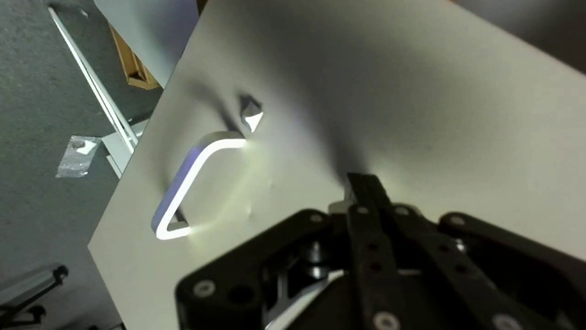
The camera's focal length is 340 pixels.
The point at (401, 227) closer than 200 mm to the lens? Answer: yes
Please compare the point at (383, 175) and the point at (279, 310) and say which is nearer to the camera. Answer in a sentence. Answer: The point at (279, 310) is closer to the camera.
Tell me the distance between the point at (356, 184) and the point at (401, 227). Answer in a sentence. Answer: I'd say 41 mm.
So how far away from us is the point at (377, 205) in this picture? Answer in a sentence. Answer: It's 139 mm away.
